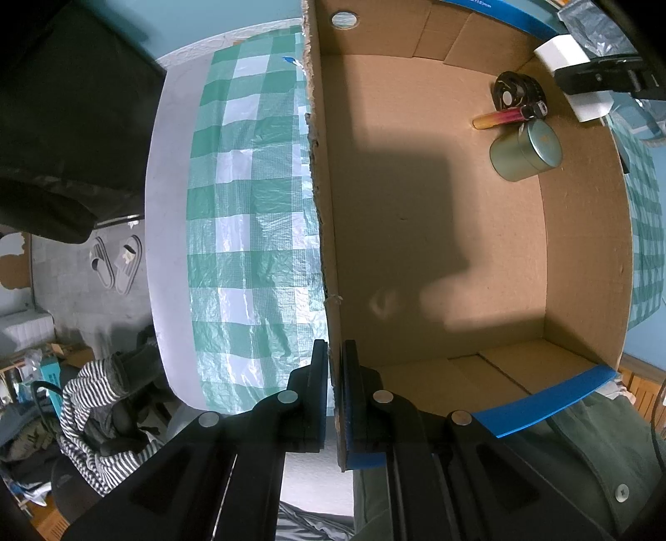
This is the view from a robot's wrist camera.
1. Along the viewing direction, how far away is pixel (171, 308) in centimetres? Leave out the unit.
20.7
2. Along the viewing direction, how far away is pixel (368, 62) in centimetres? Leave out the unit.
17.8
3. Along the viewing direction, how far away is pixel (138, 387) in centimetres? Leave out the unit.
63.3
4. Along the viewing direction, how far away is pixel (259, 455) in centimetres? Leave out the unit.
5.3
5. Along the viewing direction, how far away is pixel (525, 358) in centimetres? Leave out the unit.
17.0
